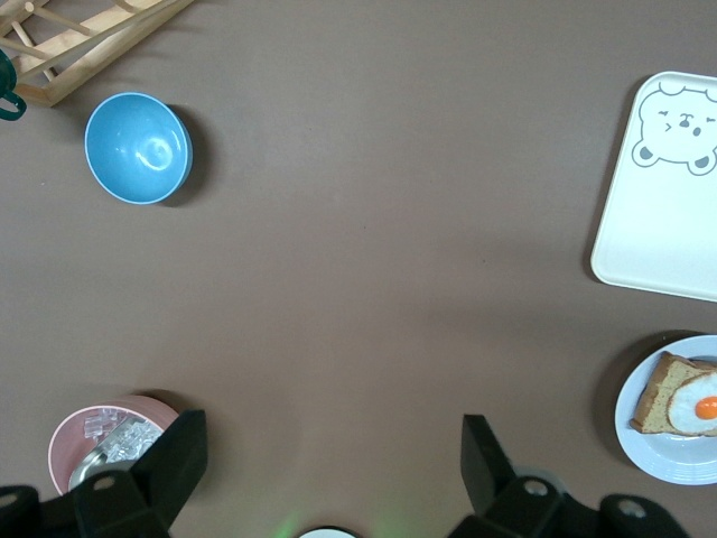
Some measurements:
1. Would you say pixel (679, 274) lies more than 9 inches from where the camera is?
yes
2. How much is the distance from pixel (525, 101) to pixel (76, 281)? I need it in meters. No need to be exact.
0.67 meters
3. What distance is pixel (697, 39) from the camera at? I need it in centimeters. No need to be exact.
52 centimeters
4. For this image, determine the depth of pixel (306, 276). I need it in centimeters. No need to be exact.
61 centimeters
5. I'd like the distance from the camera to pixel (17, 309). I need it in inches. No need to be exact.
26 inches
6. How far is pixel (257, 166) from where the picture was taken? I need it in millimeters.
584 millimeters
